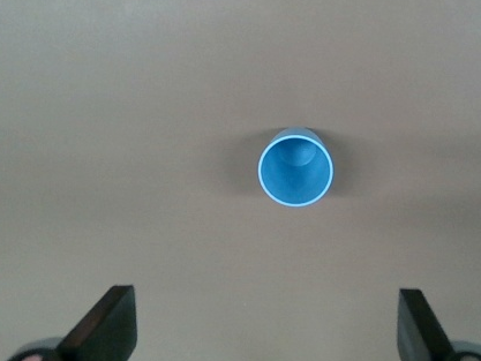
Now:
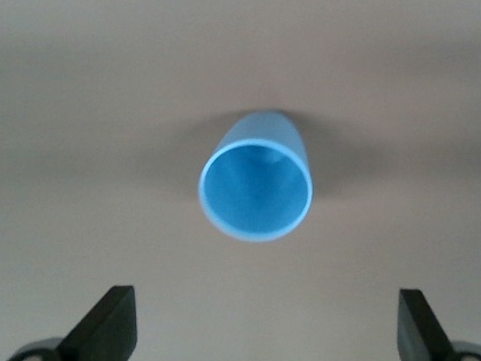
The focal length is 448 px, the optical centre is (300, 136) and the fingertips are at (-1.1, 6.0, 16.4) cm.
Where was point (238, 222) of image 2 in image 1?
[279, 195]
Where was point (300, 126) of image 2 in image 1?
[322, 139]
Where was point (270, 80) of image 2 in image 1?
[302, 106]
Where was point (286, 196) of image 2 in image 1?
[313, 182]
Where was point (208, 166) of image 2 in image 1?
[264, 153]
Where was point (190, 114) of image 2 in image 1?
[245, 129]
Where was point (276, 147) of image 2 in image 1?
[311, 140]
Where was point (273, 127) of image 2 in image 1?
[306, 133]
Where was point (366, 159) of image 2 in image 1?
[368, 166]
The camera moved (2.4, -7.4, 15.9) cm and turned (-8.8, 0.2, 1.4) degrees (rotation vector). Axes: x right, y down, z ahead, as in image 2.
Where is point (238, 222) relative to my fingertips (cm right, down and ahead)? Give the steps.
Same point in image 1: (279, 195)
Lens distortion: small
With the camera's turn undone = (279, 195) rotated by (8.8, -0.2, -1.4) degrees = (278, 126)
Shift in y = 126 - 222 = -96 px
Pixels from centre = 126 - 136 = -10 px
Depth = (focal length * move down - pixels from centre * move ahead) / shift = (448 * (-7.4) - (-10) * 15.9) / (-96) = (-3315.2 - (-159)) / (-96) = -3156.2 / (-96) = 32.9 cm
Right of the camera = (x - centre x) * depth / focal length = (238 - 300) * 32.9 / 448 = -4.6 cm
Down from the camera = (y - centre y) * depth / focal length = (222 - 136) * 32.9 / 448 = 6.3 cm
From the fingertips = (right, down, depth) - fingertips = (-4.6, 6.3, 32.9) - (-1.1, 6.0, 16.4) = (-3.5, 0.3, 16.5) cm
Would closing now pinch that exact spot? no
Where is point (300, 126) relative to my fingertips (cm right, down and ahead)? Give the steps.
Same point in image 1: (322, 139)
Lens distortion: small
With the camera's turn undone = (322, 139) rotated by (8.8, -0.2, -1.4) degrees = (320, 69)
Shift in y = 69 - 126 = -57 px
Pixels from centre = 69 - 136 = -67 px
Depth = (focal length * move down - pixels from centre * move ahead) / shift = (448 * (-7.4) - (-67) * 15.9) / (-57) = (-3315.2 - (-1065.3)) / (-57) = -2249.9 / (-57) = 39.5 cm
Right of the camera = (x - centre x) * depth / focal length = (300 - 300) * 39.5 / 448 = 0.0 cm
Down from the camera = (y - centre y) * depth / focal length = (126 - 136) * 39.5 / 448 = -0.9 cm
From the fingertips = (right, down, depth) - fingertips = (0.0, -0.9, 39.5) - (-1.1, 6.0, 16.4) = (1.1, -6.9, 23.1) cm
Would closing now pinch that exact spot? no
